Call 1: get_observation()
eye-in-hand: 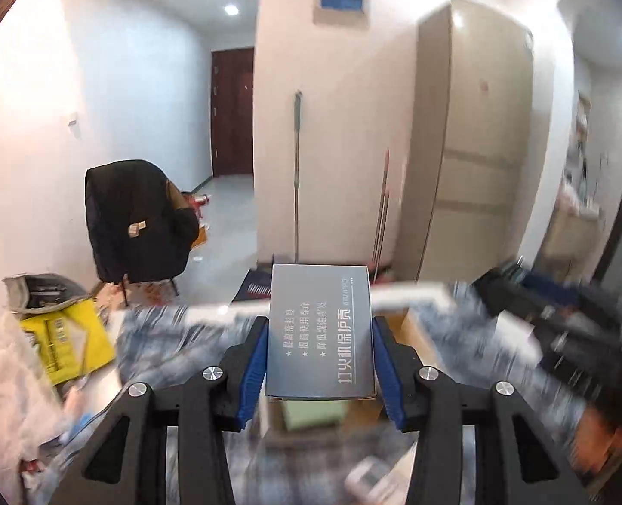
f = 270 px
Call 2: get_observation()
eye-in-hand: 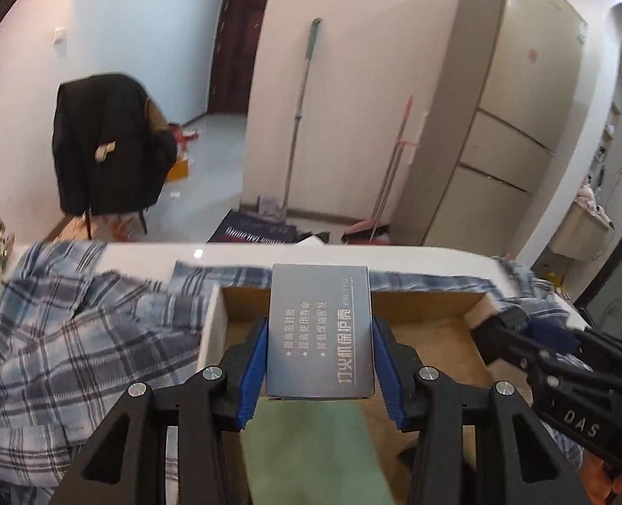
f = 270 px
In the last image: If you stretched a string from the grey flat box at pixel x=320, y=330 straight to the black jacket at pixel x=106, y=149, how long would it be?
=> Just about 1.2 metres.
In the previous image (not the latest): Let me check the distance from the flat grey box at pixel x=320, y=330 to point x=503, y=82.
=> Roughly 1.4 metres in a straight line.
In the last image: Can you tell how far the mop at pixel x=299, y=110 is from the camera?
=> Close to 1.2 metres.
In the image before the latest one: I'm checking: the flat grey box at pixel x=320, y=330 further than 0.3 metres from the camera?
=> No.
